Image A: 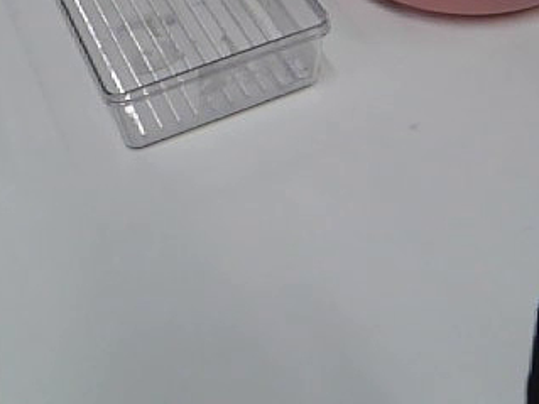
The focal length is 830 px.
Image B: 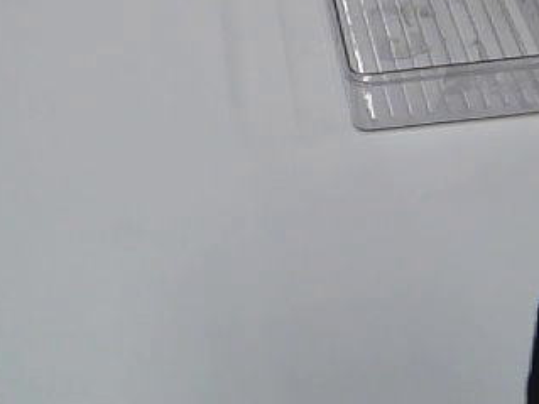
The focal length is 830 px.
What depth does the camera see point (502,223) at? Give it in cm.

43.1

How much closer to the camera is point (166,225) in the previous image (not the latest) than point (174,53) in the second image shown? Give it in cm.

7.7

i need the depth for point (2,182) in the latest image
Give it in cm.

45.9

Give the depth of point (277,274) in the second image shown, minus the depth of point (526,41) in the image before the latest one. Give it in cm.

-9.6

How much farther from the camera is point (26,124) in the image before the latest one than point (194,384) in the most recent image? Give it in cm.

9.8

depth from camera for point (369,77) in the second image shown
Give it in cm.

43.3

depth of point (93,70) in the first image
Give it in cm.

44.9

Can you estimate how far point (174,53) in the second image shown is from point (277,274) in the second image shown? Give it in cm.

17.3

